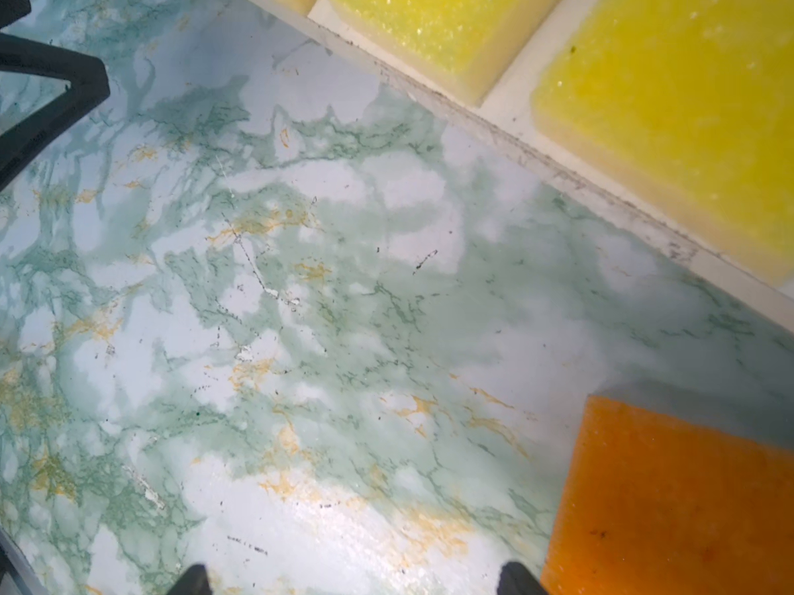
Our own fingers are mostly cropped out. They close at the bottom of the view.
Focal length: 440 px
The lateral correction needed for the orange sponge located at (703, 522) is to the right.
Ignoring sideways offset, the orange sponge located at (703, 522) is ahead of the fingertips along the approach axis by 0.03 meters.
